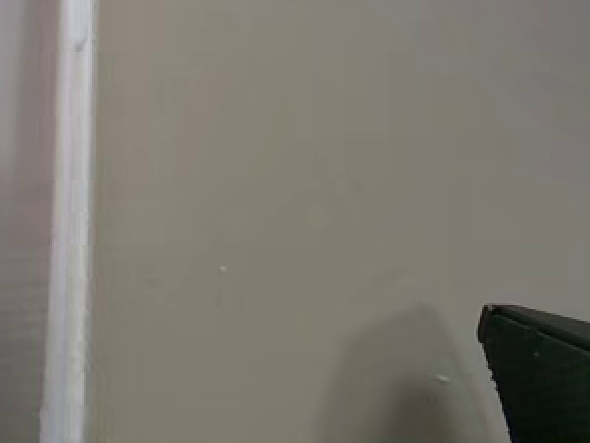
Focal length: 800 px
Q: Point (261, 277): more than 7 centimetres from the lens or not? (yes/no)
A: Yes
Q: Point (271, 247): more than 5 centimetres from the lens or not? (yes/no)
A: Yes
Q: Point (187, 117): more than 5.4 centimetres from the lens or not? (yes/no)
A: Yes
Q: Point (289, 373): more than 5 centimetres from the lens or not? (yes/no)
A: Yes
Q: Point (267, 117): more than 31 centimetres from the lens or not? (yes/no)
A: No
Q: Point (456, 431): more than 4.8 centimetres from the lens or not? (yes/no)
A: Yes
